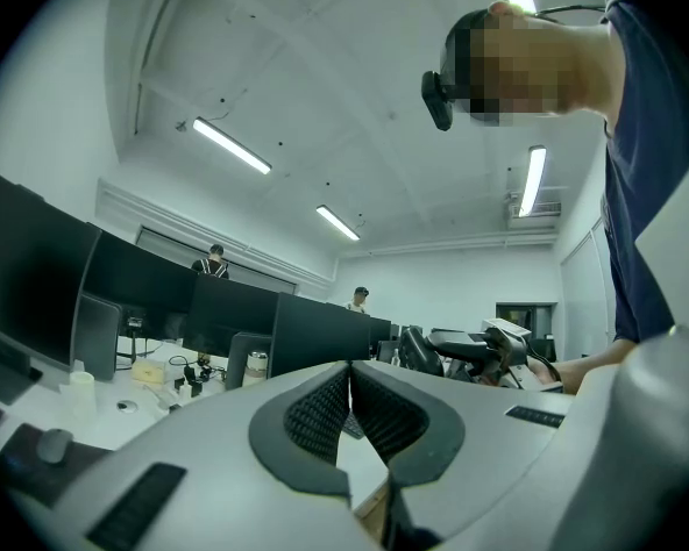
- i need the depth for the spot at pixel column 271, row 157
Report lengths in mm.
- 2461mm
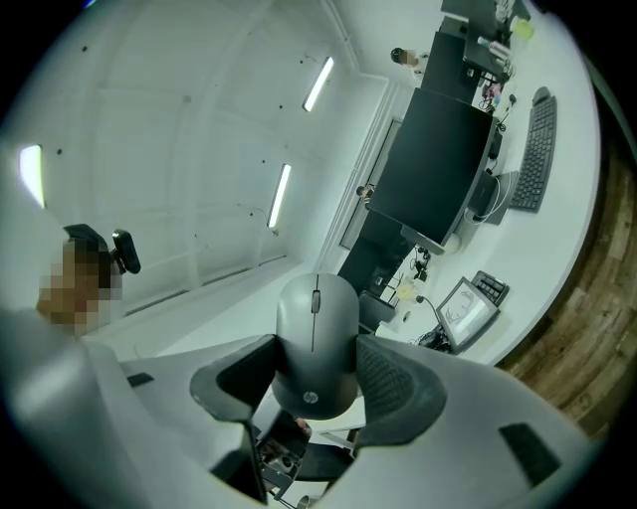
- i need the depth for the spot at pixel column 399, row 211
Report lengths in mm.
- 489mm
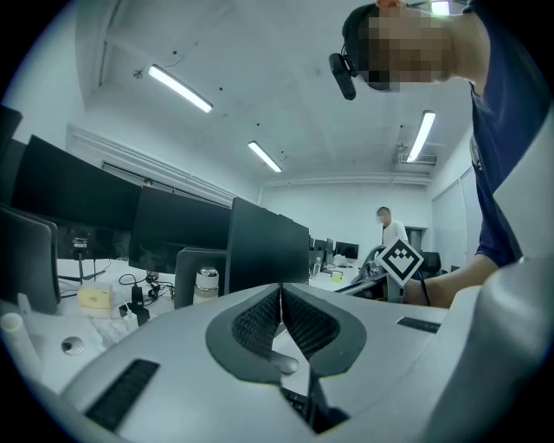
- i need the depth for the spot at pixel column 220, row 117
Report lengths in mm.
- 2266mm
